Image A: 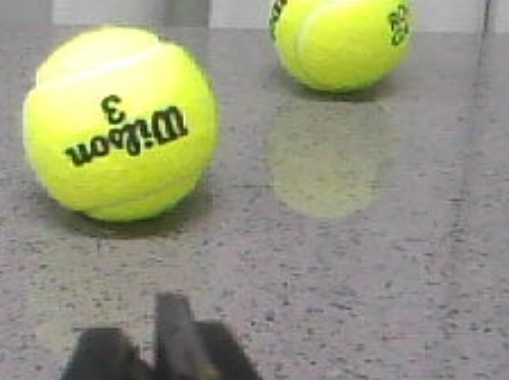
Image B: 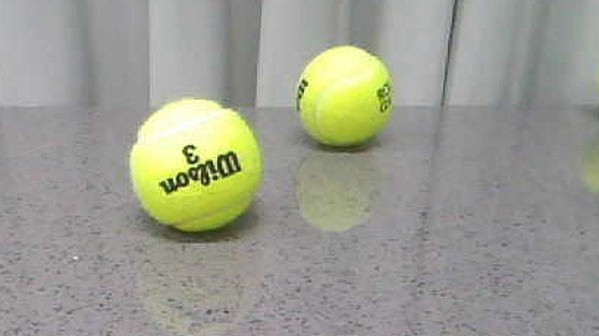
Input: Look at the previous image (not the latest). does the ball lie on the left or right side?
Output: Left.
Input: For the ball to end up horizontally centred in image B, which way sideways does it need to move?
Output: Right.
